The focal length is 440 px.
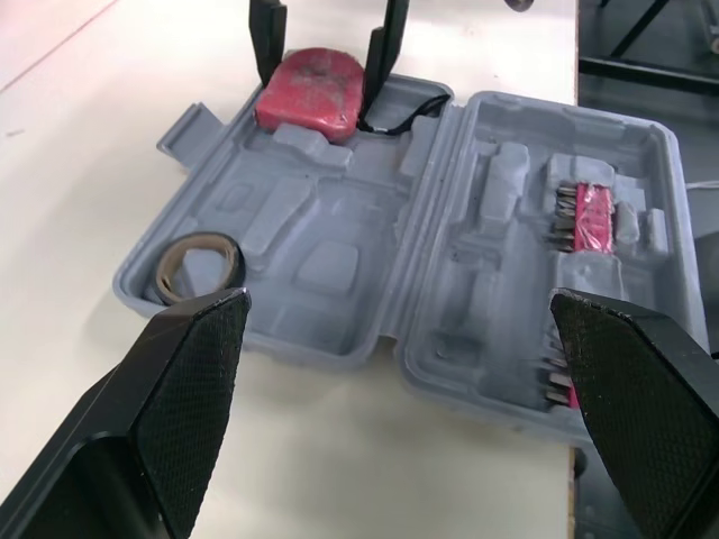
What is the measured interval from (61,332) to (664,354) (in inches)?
9.34

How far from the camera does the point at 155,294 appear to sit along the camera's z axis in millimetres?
203

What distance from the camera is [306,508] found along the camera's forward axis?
0.163m

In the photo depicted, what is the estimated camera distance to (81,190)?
0.266 metres

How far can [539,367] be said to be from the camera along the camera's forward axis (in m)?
0.187

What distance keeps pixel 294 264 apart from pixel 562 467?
0.470 feet

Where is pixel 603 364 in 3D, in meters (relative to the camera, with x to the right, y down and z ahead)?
(0.045, 0.017, 0.080)

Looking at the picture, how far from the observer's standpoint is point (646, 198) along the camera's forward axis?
0.797 ft

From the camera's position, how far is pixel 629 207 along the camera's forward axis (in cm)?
23.0

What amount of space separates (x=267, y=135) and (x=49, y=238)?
0.446 feet

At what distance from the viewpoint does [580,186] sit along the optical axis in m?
0.236

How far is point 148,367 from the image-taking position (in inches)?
2.51

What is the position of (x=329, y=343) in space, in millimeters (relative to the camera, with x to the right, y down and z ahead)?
(-13, 31, 190)

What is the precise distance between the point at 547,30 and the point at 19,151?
41.0cm

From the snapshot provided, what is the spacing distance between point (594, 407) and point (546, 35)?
37.4cm

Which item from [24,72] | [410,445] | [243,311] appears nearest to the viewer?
[243,311]

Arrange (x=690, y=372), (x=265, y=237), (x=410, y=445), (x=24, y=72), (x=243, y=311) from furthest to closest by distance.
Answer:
(x=24, y=72) → (x=265, y=237) → (x=410, y=445) → (x=243, y=311) → (x=690, y=372)

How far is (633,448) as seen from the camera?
7.1cm

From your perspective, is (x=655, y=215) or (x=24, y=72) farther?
(x=24, y=72)

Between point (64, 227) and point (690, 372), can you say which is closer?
point (690, 372)

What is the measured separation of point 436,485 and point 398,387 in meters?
0.040

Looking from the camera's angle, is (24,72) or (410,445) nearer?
(410,445)

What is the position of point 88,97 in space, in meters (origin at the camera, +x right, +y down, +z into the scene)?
(-0.202, -0.128, 0.323)
